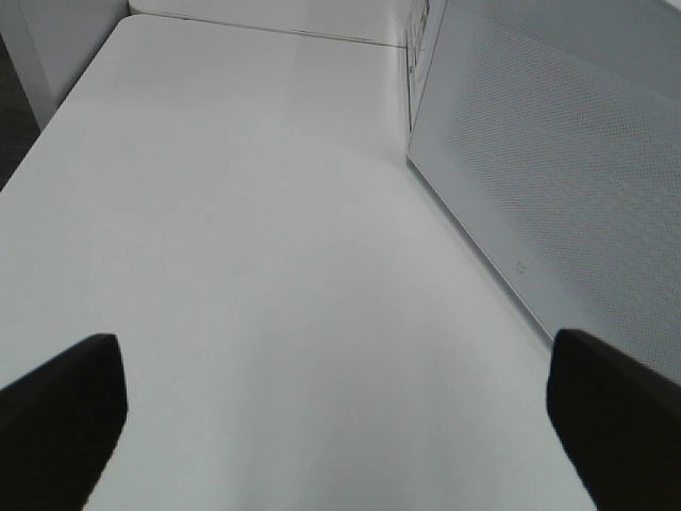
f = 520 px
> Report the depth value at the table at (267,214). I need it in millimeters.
Roughly 454 mm from the viewpoint.
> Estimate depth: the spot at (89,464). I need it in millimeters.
About 105 mm from the camera.
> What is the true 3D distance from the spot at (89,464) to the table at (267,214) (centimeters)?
About 35.5 cm, straight-line.
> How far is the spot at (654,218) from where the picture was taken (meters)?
Roughly 0.296 m from the viewpoint.
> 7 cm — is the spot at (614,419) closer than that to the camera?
no
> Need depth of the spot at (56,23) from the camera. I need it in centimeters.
About 53.2 cm.
